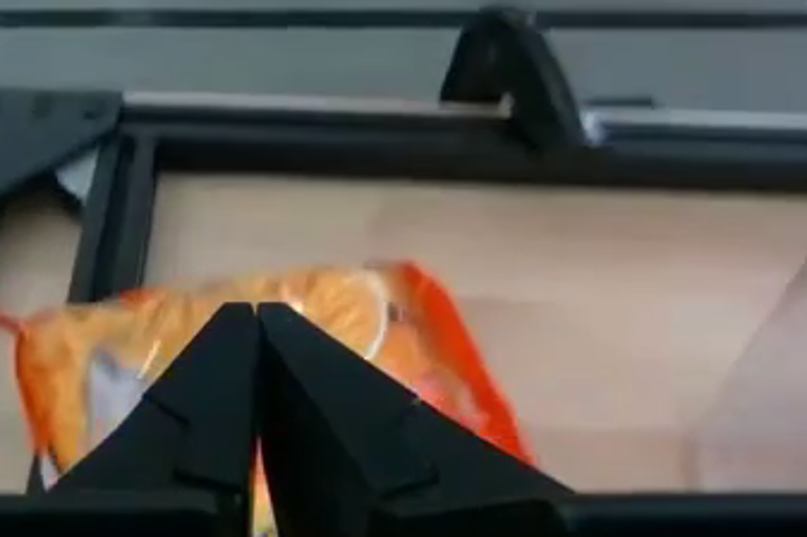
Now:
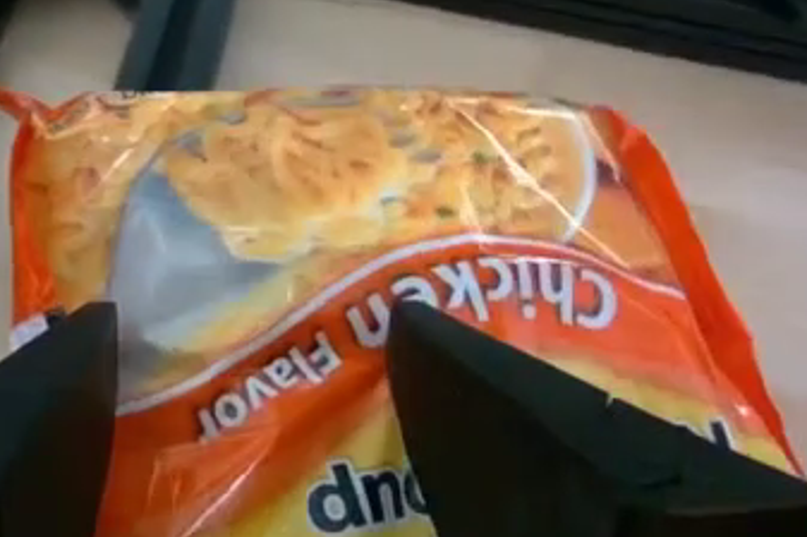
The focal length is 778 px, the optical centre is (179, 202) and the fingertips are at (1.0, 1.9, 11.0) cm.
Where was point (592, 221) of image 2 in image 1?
[381, 354]
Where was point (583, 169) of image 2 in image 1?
[377, 315]
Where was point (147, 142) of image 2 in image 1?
[97, 334]
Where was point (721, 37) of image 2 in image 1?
[500, 172]
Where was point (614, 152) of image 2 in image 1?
[403, 296]
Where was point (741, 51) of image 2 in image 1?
[517, 177]
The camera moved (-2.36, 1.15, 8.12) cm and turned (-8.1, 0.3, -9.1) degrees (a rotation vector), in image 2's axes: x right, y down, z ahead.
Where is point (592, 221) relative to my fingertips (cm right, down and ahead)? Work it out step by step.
In image 1: (381, 354)
Lens distortion: small
Corrected for the turn = (381, 354) rotated by (8.1, -0.3, 9.1) degrees = (355, 271)
Shift in x = 355 - 592 = -237 px
Pixels from centre = 355 - 179 = 176 px
Depth = (focal length * move right - pixels from centre * move ahead) / shift = (778 * (-2.36) - 176 * 8.12) / (-237) = (-1836.08 - 1429.12) / (-237) = -3265.2 / (-237) = 13.8 cm
Right of the camera = (x - centre x) * depth / focal length = (592 - 179) * 13.8 / 778 = 7.3 cm
Down from the camera = (y - centre y) * depth / focal length = (221 - 202) * 13.8 / 778 = 0.3 cm
Offset = (right, down, depth) - fingertips = (7.3, 0.3, 13.8) - (1.0, 1.9, 11.0) = (6.3, -1.6, 2.8) cm
Between the fingers? no
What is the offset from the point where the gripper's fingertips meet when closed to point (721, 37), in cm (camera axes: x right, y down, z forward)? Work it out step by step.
In image 1: (500, 172)
Lens distortion: small
Corrected for the turn = (500, 172) rotated by (8.1, -0.3, 9.1) degrees = (508, 113)
Shift in x = 508 - 721 = -213 px
Pixels from centre = 508 - 179 = 329 px
Depth = (focal length * move right - pixels from centre * move ahead) / shift = (778 * (-2.36) - 329 * 8.12) / (-213) = (-1836.08 - 2671.48) / (-213) = -4507.56 / (-213) = 21.2 cm
Right of the camera: about 15.0 cm
Down from the camera: about -4.6 cm
Offset = (right, down, depth) - fingertips = (15.0, -4.6, 21.2) - (1.0, 1.9, 11.0) = (14.0, -6.5, 10.2) cm
Between the fingers? no
